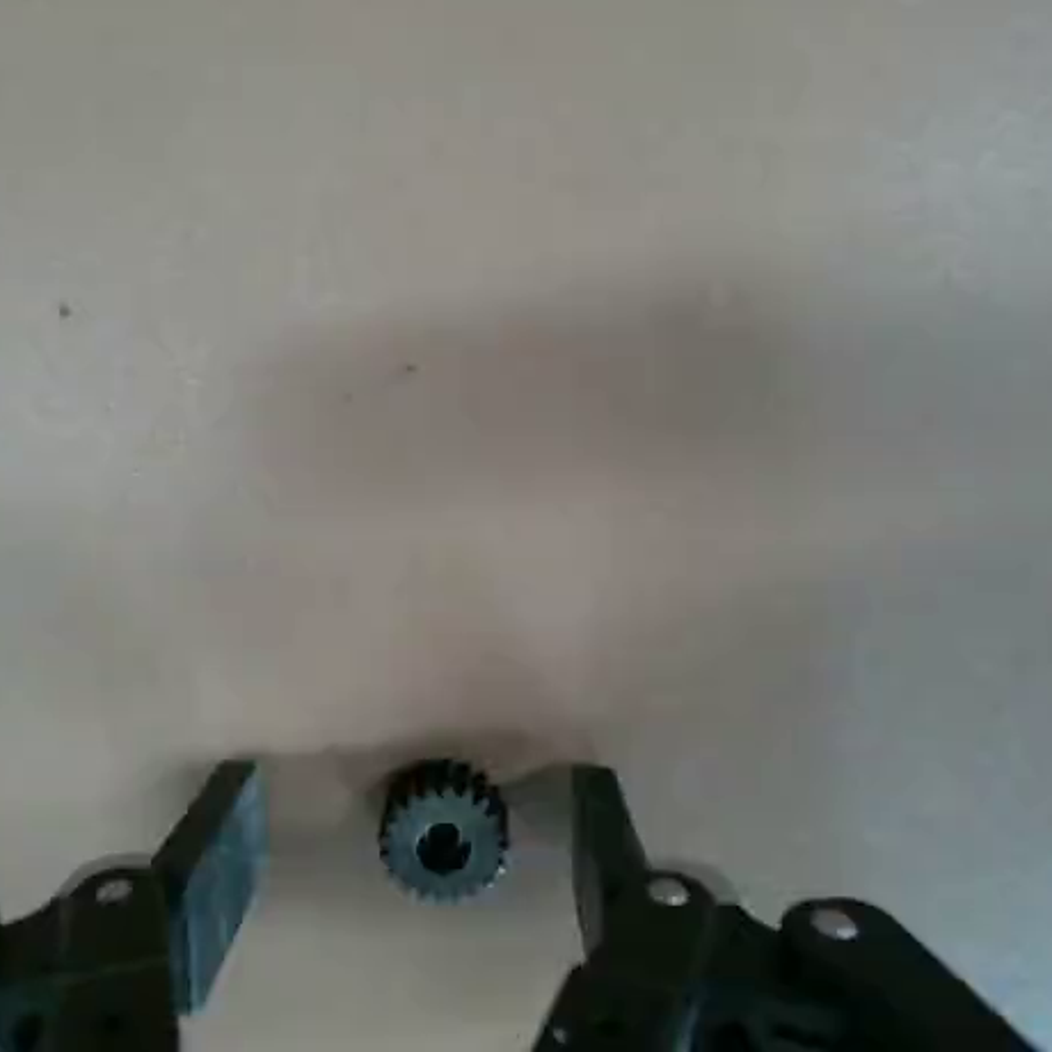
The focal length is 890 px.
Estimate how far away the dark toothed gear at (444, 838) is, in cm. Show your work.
Real size ~ 2.2 cm
Edges: (444, 760), (444, 899)
Size in pixels = 899 - 760 = 139 px
Distance from the camera = focal length * real size / size in pixels = 890 * 2.2 / 139 = 14.1 cm
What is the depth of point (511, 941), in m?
0.159
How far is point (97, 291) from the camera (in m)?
0.143
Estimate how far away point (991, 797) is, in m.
0.155
